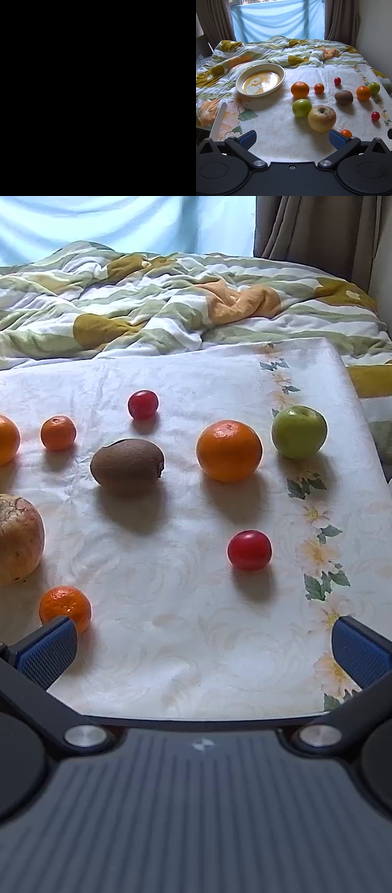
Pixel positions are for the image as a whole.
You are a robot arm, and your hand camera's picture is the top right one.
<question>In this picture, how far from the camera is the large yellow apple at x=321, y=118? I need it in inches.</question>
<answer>10 in.</answer>
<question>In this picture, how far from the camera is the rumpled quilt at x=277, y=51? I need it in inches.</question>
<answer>37 in.</answer>
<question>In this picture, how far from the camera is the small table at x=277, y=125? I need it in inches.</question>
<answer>12 in.</answer>
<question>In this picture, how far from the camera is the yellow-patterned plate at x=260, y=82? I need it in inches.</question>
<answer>17 in.</answer>
